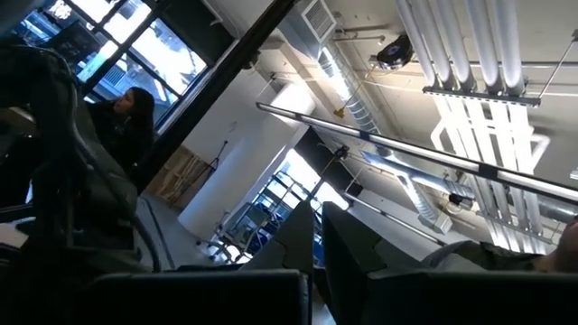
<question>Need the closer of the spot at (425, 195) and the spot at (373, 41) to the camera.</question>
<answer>the spot at (373, 41)</answer>
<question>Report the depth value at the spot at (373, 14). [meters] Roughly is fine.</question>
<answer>roughly 2.8 m</answer>
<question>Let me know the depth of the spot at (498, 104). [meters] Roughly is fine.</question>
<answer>roughly 2.0 m</answer>
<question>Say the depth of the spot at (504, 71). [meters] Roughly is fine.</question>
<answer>roughly 1.8 m</answer>
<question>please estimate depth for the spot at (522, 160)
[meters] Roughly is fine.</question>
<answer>roughly 2.4 m</answer>
